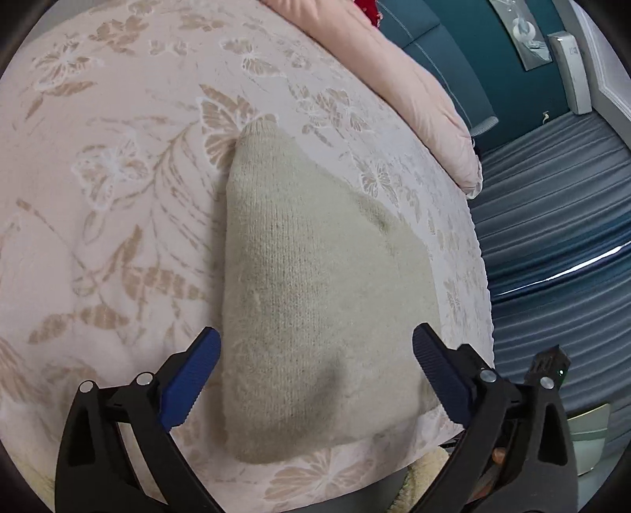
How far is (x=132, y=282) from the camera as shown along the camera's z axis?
127mm

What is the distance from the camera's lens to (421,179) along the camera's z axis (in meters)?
0.697

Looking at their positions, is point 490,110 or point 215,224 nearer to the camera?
point 215,224

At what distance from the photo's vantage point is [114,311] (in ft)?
0.368

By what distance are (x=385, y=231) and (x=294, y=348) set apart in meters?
0.180

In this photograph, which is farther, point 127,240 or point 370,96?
point 370,96

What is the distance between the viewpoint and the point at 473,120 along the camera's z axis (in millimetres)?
1506

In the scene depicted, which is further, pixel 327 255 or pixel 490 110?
pixel 490 110

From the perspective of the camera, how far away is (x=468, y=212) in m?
1.286

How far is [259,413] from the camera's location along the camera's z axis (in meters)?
0.119

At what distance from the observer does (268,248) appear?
0.514 ft

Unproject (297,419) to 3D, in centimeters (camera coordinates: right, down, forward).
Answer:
(-1.0, 10.0, 12.5)

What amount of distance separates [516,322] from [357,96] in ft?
5.390

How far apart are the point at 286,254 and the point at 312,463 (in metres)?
0.202

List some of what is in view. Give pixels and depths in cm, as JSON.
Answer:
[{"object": "pink butterfly-print bedspread", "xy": [118, 166], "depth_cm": 13.3}, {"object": "cream knitted garment", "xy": [316, 300], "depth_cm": 16.0}]

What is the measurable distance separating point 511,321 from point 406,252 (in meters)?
1.591

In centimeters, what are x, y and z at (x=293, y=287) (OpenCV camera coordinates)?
(-1.4, 2.0, 15.4)

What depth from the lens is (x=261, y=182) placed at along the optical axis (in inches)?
7.10
